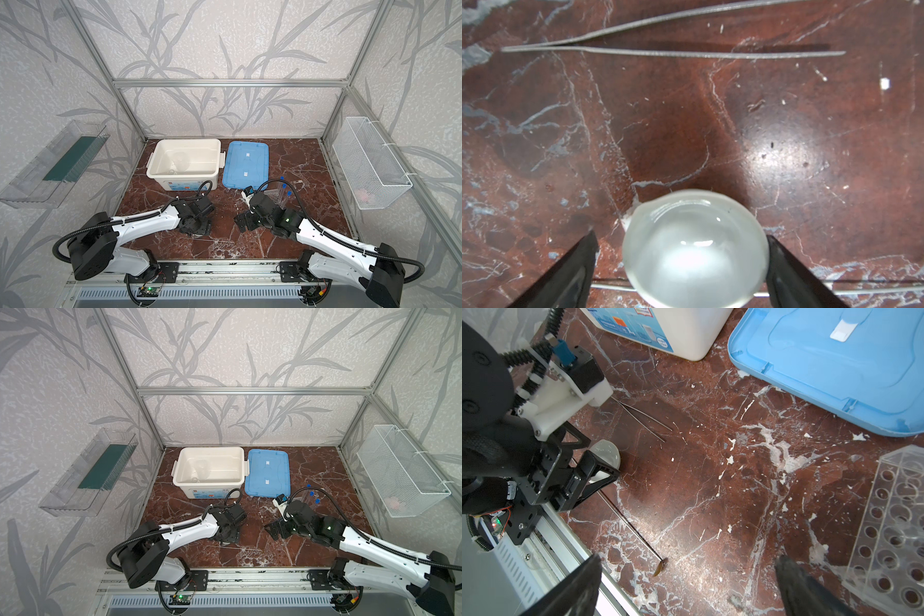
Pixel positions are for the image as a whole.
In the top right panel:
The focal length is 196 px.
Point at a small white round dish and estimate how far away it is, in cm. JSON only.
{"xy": [694, 252], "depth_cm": 9.3}
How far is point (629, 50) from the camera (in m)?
0.086
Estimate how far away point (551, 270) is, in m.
0.072
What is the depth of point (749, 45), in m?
0.084
